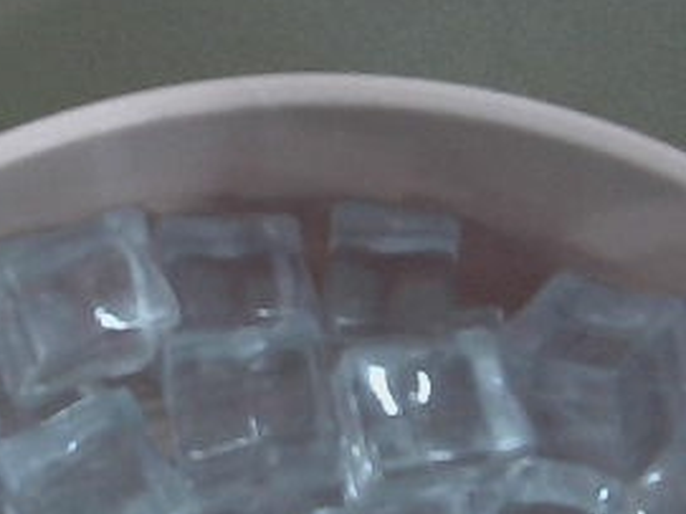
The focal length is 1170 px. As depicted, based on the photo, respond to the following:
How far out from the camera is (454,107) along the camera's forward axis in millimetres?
135

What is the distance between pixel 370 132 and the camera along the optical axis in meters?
0.145

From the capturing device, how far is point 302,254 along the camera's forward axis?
18.0 cm

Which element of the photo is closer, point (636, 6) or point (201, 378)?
point (201, 378)

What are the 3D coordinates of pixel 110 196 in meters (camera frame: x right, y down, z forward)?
(-0.033, -0.009, 0.162)

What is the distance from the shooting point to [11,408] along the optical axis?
0.558 ft

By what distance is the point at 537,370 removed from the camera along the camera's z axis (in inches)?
6.97

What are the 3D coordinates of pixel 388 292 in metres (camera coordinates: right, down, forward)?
(0.007, 0.005, 0.176)

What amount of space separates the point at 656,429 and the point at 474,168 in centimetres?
5.1

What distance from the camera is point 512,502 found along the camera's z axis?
0.581 ft

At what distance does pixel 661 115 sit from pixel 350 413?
101 mm

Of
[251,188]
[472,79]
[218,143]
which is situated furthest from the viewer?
[472,79]

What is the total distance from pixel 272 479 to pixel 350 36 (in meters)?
0.097

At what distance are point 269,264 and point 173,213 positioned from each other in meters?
0.017

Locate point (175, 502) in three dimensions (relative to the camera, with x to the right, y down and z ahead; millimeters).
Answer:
(-24, 36, 169)

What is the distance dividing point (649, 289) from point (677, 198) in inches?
1.24

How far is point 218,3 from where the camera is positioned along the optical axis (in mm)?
227

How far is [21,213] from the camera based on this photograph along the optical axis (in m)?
0.154

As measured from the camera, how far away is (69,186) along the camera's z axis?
5.96 inches

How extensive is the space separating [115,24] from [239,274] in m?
0.073

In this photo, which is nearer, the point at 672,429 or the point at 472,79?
the point at 672,429

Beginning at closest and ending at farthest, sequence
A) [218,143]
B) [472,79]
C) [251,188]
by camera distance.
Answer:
[218,143]
[251,188]
[472,79]
